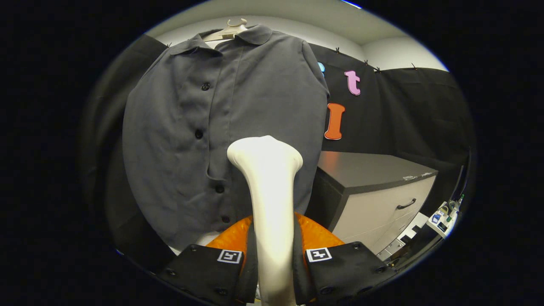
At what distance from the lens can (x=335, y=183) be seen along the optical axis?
219 mm

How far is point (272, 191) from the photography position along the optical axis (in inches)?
4.79

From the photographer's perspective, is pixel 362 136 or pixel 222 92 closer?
pixel 222 92

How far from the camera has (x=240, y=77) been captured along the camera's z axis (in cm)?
21.2

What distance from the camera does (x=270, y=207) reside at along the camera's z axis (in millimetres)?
112

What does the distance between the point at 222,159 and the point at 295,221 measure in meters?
0.164

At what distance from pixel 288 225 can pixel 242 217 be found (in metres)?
0.170

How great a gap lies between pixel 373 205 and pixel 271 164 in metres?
0.248

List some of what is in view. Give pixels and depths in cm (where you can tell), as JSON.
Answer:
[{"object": "low cabinet", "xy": [374, 191], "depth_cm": 21.0}, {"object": "dark grey buttoned shirt", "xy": [238, 123], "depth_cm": 22.2}, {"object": "white garment steamer", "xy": [268, 199], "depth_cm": 11.7}, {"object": "pale hanger", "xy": [230, 29]}]

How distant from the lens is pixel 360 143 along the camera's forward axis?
1.147 metres

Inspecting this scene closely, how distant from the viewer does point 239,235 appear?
9.3cm

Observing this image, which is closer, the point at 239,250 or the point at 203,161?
the point at 239,250

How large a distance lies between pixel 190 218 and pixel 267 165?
23.7 centimetres

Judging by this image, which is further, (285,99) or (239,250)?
(285,99)

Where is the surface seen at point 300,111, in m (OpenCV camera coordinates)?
(0.046, -0.099, 0.238)

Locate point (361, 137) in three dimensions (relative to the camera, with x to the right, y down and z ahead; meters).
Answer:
(0.817, -0.226, 1.135)

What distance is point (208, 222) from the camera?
0.233 m

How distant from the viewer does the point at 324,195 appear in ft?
0.799
